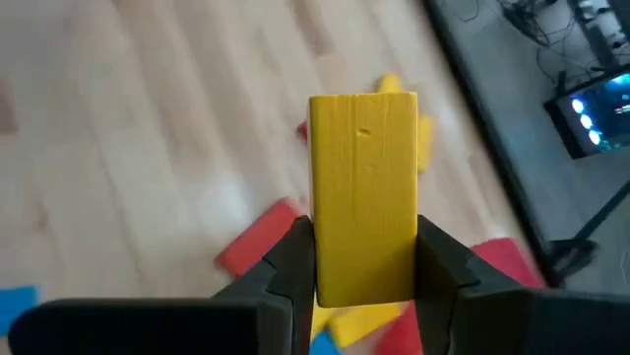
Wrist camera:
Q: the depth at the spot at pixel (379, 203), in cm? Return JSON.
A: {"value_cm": 8.8}
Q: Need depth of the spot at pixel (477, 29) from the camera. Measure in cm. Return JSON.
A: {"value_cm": 220.0}
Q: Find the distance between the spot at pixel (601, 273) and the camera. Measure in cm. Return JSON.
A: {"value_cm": 203.9}
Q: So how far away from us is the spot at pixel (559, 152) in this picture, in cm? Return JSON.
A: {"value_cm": 224.2}
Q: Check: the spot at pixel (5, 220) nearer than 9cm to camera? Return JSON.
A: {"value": false}
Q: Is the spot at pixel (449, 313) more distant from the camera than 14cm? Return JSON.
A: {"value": false}
